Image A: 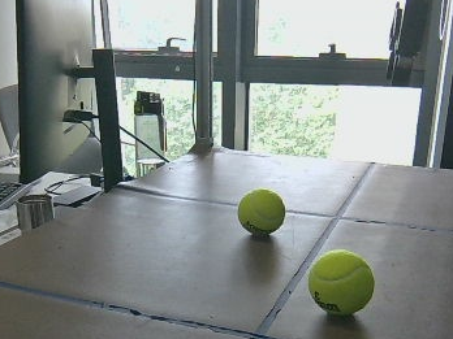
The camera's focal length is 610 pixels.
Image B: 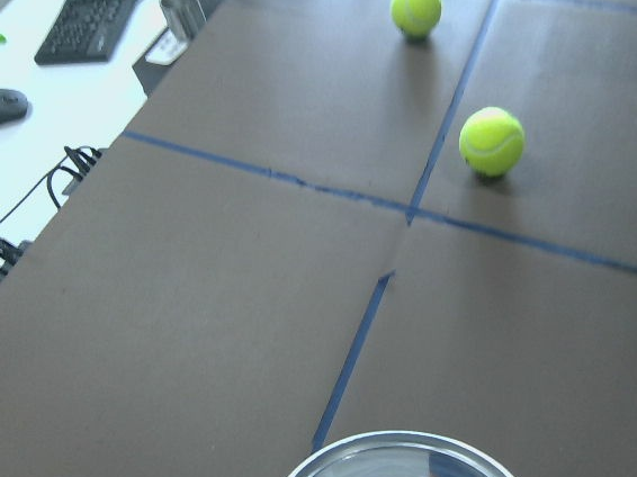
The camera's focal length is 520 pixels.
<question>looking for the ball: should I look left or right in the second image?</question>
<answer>right</answer>
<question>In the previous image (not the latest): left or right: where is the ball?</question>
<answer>right</answer>
